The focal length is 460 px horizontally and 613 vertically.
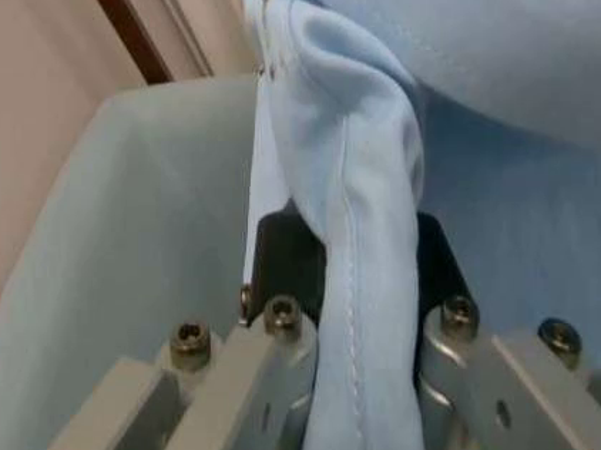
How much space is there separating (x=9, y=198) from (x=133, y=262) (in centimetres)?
17.5

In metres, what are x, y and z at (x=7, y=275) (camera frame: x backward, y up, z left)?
(-0.591, -0.049, 0.380)

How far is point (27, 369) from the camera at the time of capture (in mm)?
500

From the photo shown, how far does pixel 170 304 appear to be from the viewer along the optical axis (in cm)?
69.2

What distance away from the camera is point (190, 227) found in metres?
0.726

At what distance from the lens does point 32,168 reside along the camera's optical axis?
65.8 centimetres

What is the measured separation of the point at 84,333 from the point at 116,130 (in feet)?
0.888

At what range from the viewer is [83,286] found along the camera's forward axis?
1.909 ft

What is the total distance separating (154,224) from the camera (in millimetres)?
703

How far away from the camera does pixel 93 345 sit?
56.1cm

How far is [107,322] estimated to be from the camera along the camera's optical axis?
58.8cm

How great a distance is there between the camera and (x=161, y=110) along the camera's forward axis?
2.380 feet

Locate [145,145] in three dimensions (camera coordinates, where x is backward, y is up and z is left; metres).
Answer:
(-0.730, 0.095, 0.247)

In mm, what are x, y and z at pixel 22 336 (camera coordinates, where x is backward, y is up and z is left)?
(-521, -95, 318)
